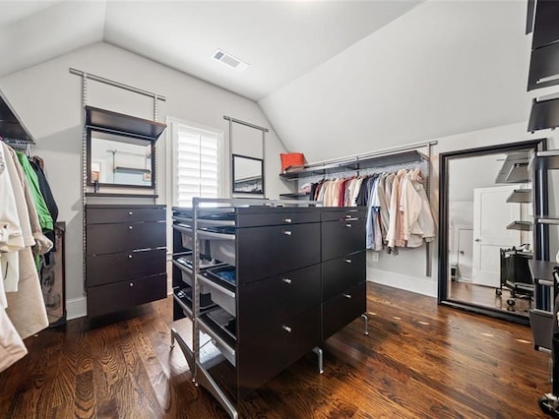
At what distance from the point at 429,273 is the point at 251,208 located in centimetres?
284

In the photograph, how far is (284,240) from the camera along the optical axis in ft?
4.47

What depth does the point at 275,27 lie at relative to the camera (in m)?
2.33

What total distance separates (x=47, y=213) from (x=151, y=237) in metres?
0.78

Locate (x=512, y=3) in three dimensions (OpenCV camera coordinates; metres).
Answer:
(1.74, -1.53, 1.71)

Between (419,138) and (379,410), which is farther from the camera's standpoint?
(419,138)

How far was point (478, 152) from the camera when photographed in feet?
8.43

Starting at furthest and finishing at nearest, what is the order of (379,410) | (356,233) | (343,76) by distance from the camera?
(343,76) > (356,233) > (379,410)

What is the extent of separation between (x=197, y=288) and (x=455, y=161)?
307 centimetres

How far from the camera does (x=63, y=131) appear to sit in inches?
96.9

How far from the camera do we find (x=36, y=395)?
4.82 feet

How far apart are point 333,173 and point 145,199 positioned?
9.13 ft

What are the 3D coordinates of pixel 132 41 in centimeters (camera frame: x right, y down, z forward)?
(-158, -181, 264)

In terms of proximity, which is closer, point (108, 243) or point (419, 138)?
point (108, 243)

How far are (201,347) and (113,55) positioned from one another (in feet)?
10.3

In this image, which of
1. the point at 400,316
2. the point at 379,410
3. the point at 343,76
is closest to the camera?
the point at 379,410

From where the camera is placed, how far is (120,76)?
2.76 meters

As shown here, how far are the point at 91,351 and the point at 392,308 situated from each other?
9.23 feet

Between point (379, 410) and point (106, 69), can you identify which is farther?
point (106, 69)

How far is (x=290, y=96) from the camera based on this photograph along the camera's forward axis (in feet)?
11.6

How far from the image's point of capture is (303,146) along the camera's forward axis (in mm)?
4135

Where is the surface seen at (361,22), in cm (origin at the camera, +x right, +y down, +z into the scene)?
(78, -176, 222)

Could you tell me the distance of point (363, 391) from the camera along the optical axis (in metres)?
1.42
